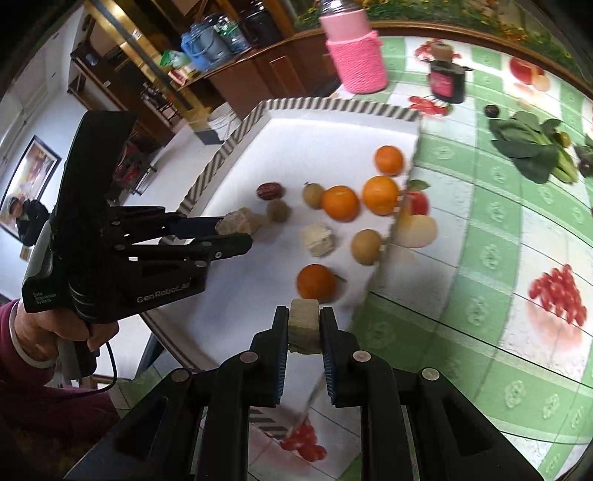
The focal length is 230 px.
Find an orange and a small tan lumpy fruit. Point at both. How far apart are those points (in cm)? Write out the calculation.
Orange: at (340, 204), depth: about 18.4 cm
Small tan lumpy fruit: at (365, 246), depth: about 16.6 cm
Difference in the image plane: about 3.9 cm
Depth difference = 18.4 - 16.6 = 1.8 cm
Straight-line distance = sqrt(difference in the image plane^2 + depth difference^2) = sqrt(3.9^2 + 1.8^2) = 4.3 cm
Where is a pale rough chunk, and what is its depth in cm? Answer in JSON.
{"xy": [303, 319], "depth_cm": 11.0}
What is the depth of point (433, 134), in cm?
21.1
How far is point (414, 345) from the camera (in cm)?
14.6
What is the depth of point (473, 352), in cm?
12.4
